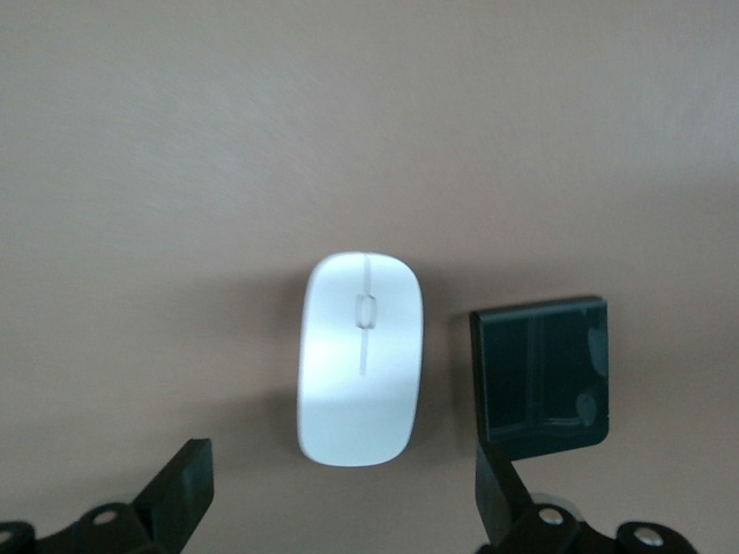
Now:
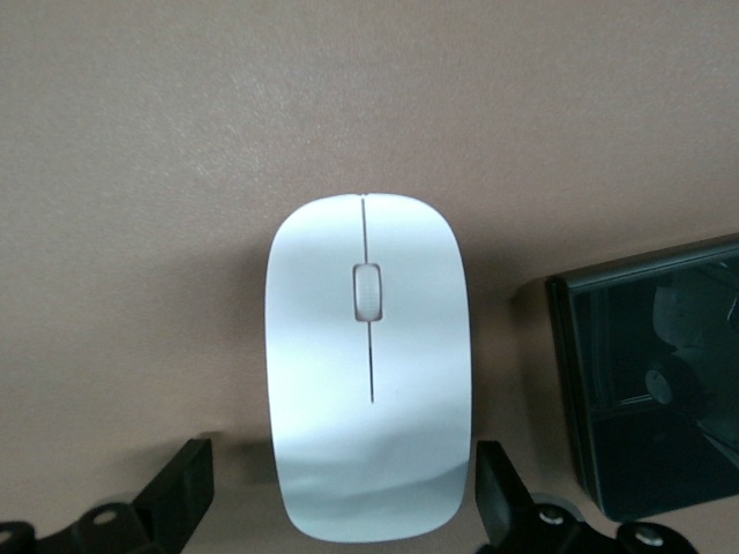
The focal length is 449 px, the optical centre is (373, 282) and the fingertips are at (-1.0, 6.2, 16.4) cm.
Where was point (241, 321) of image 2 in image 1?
[280, 322]
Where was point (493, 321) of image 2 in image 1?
[435, 334]
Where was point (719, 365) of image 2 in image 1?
[564, 372]
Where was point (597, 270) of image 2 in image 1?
[499, 311]
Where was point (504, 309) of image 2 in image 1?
[442, 328]
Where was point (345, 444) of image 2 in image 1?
[344, 399]
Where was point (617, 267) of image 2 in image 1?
[511, 309]
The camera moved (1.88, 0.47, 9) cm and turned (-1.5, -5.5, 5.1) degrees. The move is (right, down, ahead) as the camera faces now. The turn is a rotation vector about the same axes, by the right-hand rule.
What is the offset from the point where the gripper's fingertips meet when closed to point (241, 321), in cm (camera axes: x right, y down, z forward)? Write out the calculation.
In image 1: (280, 322)
Lens distortion: small
With the camera's turn undone = (280, 322) rotated by (1.5, 5.5, -5.1) degrees = (328, 316)
Shift in x = 328 - 241 = 87 px
Pixels from centre = 328 - 373 = -45 px
Depth = (focal length * move right - pixels from centre * move ahead) / shift = (449 * 1.88 - (-45) * 9) / 87 = (844.12 - (-405)) / 87 = 1249.12 / 87 = 14.4 cm
Right of the camera = (x - centre x) * depth / focal length = (241 - 373) * 14.4 / 449 = -4.2 cm
Down from the camera = (y - centre y) * depth / focal length = (321 - 282) * 14.4 / 449 = 1.3 cm
Offset = (right, down, depth) - fingertips = (-4.2, 1.3, 14.4) - (-1.0, 6.2, 16.4) = (-3.2, -4.9, -2.0) cm
Between the fingers? no
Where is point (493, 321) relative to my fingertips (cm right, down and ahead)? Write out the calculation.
In image 1: (435, 334)
Lens distortion: small
With the camera's turn undone = (435, 334) rotated by (1.5, 5.5, -5.1) degrees = (483, 315)
Shift in x = 483 - 493 = -10 px
Pixels from centre = 483 - 373 = 110 px
Depth = (focal length * move right - pixels from centre * move ahead) / shift = (449 * 1.88 - 110 * 9) / (-10) = (844.12 - 990) / (-10) = -145.88 / (-10) = 14.6 cm
Right of the camera = (x - centre x) * depth / focal length = (493 - 373) * 14.6 / 449 = 3.9 cm
Down from the camera = (y - centre y) * depth / focal length = (321 - 282) * 14.6 / 449 = 1.3 cm
Offset = (right, down, depth) - fingertips = (3.9, 1.3, 14.6) - (-1.0, 6.2, 16.4) = (4.9, -4.9, -1.8) cm
Between the fingers? no
